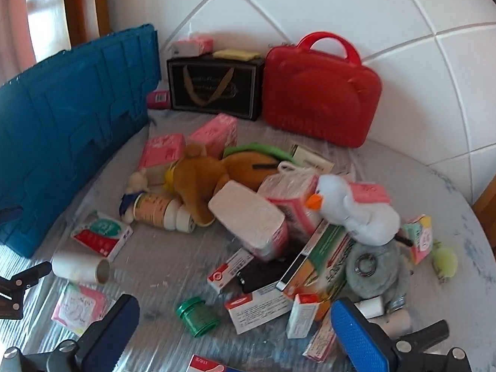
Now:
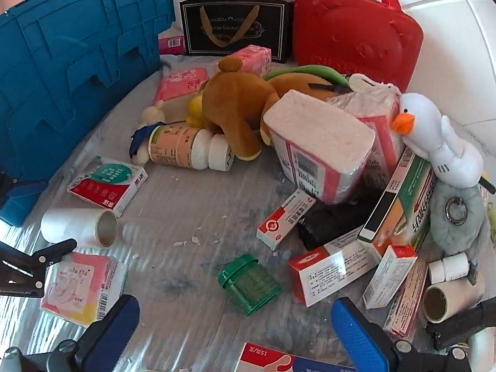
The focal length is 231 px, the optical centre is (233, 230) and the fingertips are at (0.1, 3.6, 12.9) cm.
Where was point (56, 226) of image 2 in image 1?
[65, 265]
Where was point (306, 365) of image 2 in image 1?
out of view
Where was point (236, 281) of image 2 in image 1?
[188, 314]
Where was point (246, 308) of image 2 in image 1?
[193, 332]
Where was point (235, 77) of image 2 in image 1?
[194, 164]
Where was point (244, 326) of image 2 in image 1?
[195, 344]
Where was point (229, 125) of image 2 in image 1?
[190, 201]
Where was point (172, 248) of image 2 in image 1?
[149, 288]
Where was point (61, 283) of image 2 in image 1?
[70, 306]
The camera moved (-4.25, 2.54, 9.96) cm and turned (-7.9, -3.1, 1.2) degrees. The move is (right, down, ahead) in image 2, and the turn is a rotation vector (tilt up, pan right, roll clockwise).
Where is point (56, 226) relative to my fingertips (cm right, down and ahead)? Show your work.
In image 1: (65, 265)
Lens distortion: too large to triangulate
Depth by eye ≈ 21.2 cm
Right of the camera ≈ -20.8 cm
Down from the camera ≈ -0.5 cm
Offset = (right, down, depth) - fingertips = (-20.8, -0.5, 21.2) - (0.1, 3.6, 12.9) = (-20.9, -4.1, 8.3) cm
Would the fingertips close on that exact spot? no
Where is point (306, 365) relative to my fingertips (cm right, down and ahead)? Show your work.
In image 1: out of view, so can't triangulate
Depth by eye ≈ 16.3 cm
Right of the camera ≈ 6.2 cm
Down from the camera ≈ 11.3 cm
Offset = (right, down, depth) - fingertips = (6.2, 11.3, 16.3) - (0.1, 3.6, 12.9) = (6.1, 7.7, 3.4) cm
Would the fingertips close on that exact spot? no
